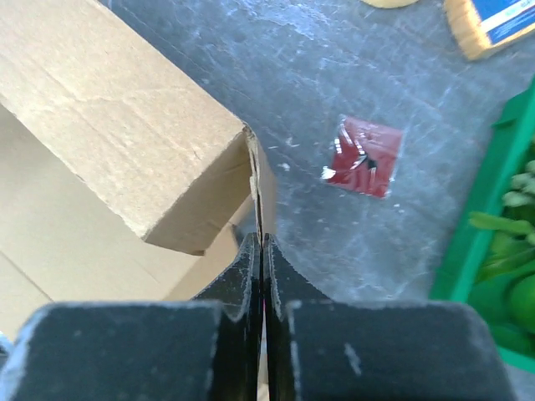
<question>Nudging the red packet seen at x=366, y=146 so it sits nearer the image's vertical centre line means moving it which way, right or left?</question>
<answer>left</answer>
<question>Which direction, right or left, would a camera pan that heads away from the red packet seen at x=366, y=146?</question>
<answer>left</answer>
